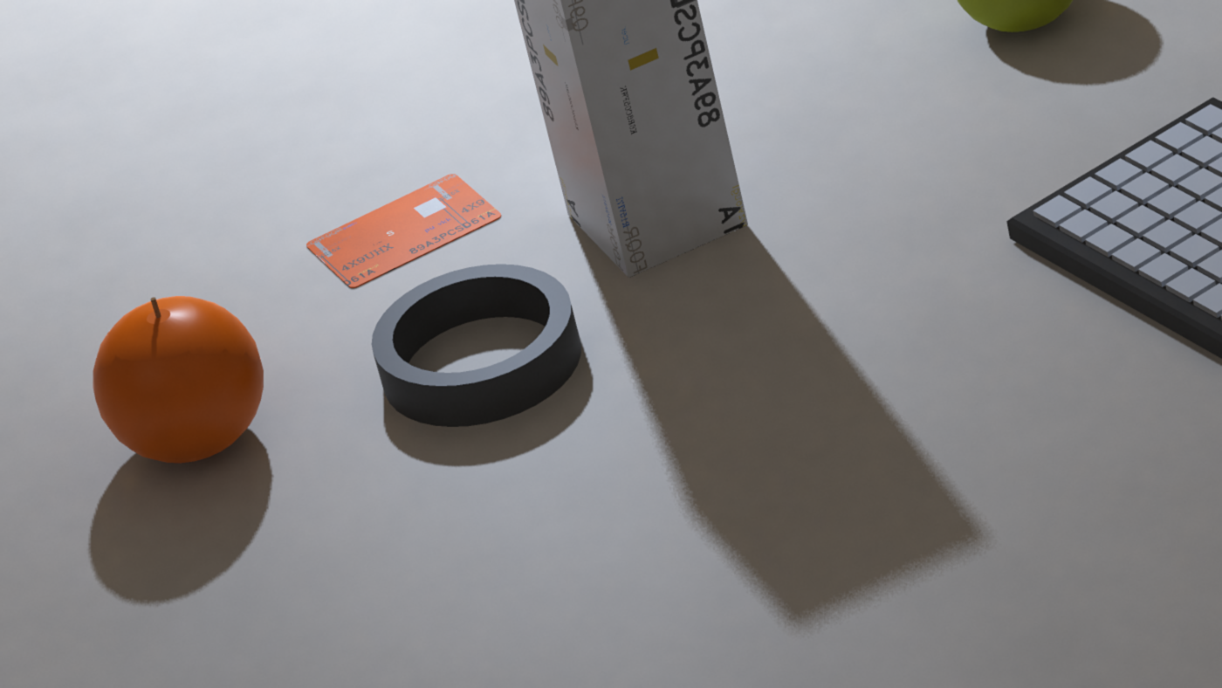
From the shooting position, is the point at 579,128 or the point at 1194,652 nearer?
the point at 1194,652

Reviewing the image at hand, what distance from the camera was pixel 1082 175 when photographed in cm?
229.3

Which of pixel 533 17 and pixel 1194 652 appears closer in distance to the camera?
pixel 1194 652

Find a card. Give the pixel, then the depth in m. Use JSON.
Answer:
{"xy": [403, 230], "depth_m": 2.398}

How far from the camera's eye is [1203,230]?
7.319ft

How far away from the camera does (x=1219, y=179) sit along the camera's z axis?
226.2 centimetres

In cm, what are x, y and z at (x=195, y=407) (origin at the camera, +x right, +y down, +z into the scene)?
(-19.2, 2.9, 223.1)

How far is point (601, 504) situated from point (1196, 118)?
35.8 cm

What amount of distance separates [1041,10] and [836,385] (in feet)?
0.930

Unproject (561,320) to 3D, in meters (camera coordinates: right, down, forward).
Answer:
(-0.023, -0.011, 2.265)

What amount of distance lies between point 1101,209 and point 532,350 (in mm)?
274

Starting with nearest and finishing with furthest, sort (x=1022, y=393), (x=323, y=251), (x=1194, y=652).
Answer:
(x=1194, y=652), (x=1022, y=393), (x=323, y=251)

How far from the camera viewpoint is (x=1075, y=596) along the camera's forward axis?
81.14 inches

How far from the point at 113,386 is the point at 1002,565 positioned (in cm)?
43.3

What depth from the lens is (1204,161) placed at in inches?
89.63

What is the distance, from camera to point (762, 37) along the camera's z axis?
2.478 m

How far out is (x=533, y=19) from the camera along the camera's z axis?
7.517ft

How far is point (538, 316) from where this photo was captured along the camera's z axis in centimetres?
230.6
